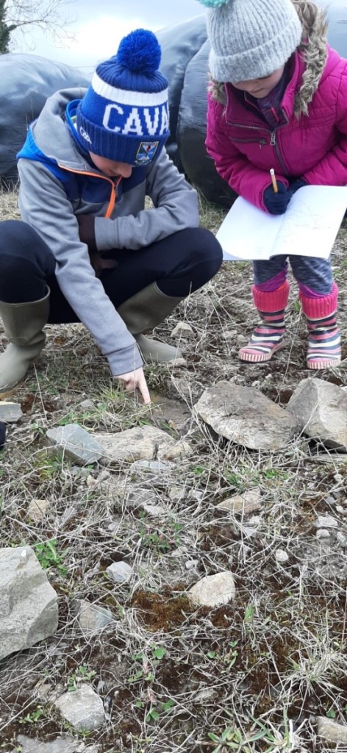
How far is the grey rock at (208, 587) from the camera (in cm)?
127.8
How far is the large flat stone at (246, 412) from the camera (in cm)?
172.6
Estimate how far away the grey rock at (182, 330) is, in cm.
243.9
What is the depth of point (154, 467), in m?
1.61
